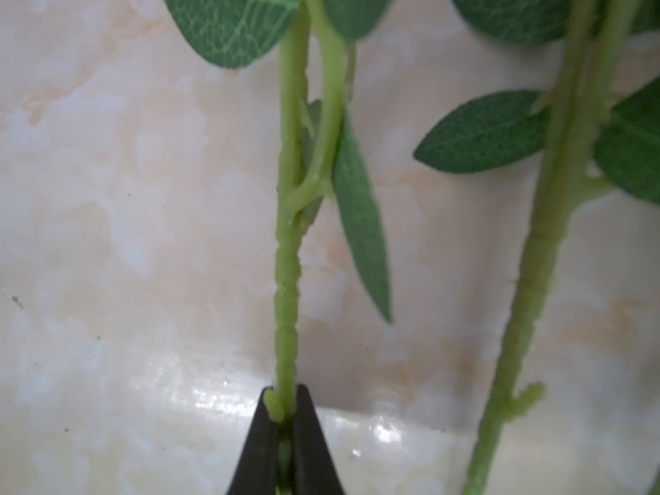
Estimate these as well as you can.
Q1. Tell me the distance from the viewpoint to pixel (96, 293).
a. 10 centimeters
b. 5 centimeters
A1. a

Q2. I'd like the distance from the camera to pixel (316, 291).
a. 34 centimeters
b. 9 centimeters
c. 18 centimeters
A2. b

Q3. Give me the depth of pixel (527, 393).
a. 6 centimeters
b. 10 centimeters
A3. b

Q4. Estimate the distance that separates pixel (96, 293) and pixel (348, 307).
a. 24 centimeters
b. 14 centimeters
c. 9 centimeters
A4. c

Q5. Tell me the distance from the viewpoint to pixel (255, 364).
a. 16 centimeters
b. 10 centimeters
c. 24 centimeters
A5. b

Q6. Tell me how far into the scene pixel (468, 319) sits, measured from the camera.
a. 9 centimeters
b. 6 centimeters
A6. a

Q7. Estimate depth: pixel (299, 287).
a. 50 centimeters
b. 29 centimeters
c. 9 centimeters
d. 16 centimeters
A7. c

